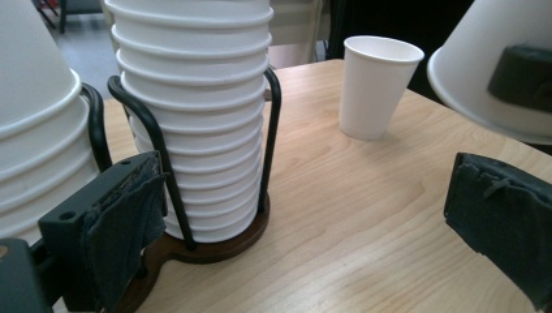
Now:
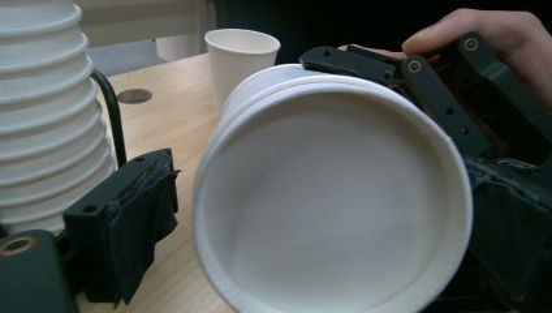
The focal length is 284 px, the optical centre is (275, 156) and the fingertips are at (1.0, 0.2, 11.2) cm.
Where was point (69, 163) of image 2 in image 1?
[237, 144]
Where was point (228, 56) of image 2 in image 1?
[367, 62]
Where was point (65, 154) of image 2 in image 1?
[236, 135]
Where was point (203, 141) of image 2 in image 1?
[325, 144]
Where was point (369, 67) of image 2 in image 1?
out of view
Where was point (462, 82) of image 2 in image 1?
out of view
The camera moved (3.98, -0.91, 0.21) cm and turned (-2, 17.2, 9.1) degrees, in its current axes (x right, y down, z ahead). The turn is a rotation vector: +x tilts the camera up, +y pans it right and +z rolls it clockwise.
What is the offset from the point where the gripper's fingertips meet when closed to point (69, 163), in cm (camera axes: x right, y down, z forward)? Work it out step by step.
Same point in image 1: (237, 144)
Lens distortion: small
Corrected for the turn = (237, 144) rotated by (2, -17.2, -9.1) degrees = (141, 146)
Shift in x = 141 − 69 = 72 px
Pixels from centre = 141 − 275 = -134 px
Depth = (focal length × move right − pixels from centre × move ahead) ÷ shift = (284 × 3.98 − (-134) × 0.21) ÷ 72 = (1130.32 − (-28.14)) ÷ 72 = 1158.46 ÷ 72 = 16.1 cm
Right of the camera = (x − centre x) × depth ÷ focal length = (69 − 275) × 16.1 ÷ 284 = -11.7 cm
Down from the camera = (y − centre y) × depth ÷ focal length = (163 − 156) × 16.1 ÷ 284 = 0.4 cm
Offset = (right, down, depth) − fingertips = (-11.7, 0.4, 16.1) − (1.0, 0.2, 11.2) = (-12.7, 0.2, 4.9) cm
Between the fingers? no
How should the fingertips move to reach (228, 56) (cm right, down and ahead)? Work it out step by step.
Same point in image 1: (367, 62)
Lens distortion: small
Corrected for the turn = (367, 62) rotated by (2, -17.2, -9.1) degrees = (264, 49)
Shift in x = 264 − 228 = 36 px
Pixels from centre = 264 − 275 = -11 px
Depth = (focal length × move right − pixels from centre × move ahead) ÷ shift = (284 × 3.98 − (-11) × 0.21) ÷ 36 = (1130.32 − (-2.31)) ÷ 36 = 1132.63 ÷ 36 = 31.5 cm
Right of the camera = (x − centre x) × depth ÷ focal length = (228 − 275) × 31.5 ÷ 284 = -5.2 cm
Down from the camera = (y − centre y) × depth ÷ focal length = (56 − 156) × 31.5 ÷ 284 = -11.1 cm
Offset = (right, down, depth) − fingertips = (-5.2, -11.1, 31.5) − (1.0, 0.2, 11.2) = (-6.2, -11.3, 20.3) cm
Between the fingers? no
